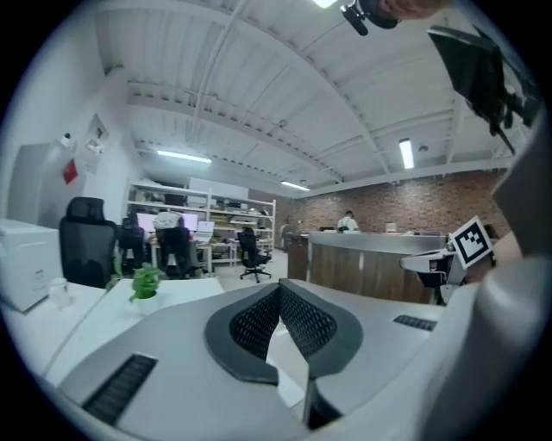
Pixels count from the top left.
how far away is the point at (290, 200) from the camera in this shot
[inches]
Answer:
Looks like 242.6 in.
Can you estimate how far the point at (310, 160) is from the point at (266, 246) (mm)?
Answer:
Close to 2793 mm.
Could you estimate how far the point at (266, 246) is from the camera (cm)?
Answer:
Approximately 399.8 cm.
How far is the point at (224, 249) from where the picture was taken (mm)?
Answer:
I'd estimate 3931 mm.
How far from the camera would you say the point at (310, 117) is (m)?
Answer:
1.812 m.
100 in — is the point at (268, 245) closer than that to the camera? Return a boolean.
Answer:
False
